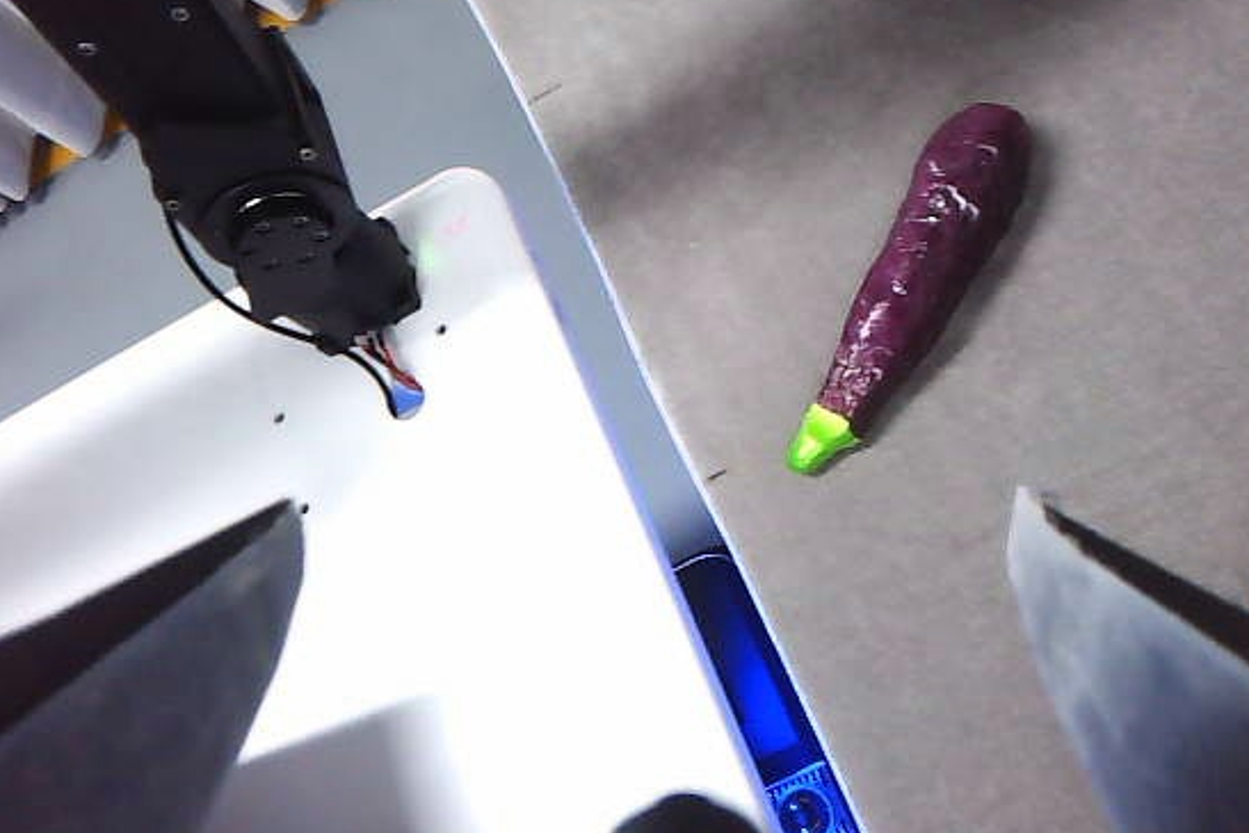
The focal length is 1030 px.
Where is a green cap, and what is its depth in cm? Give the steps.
Location: (823, 434)
Edges: (809, 473), (838, 415)
Size in pixels = √((838 - 809)² + (473 - 415)²) = 65 px
Real size ≈ 2.7 cm
Distance from the camera = focal length · real size / size in pixels = 1030 · 2.7 / 65 = 42.8 cm
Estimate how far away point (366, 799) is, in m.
0.423
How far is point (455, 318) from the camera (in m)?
0.492
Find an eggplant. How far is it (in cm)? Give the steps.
Location: (969, 172)
Edges: (848, 448), (1002, 105)
Size in pixels = √((1002 - 848)² + (448 - 105)²) = 376 px
Real size ≈ 15.3 cm
Distance from the camera = focal length · real size / size in pixels = 1030 · 15.3 / 376 = 41.9 cm
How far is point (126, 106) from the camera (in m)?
0.339
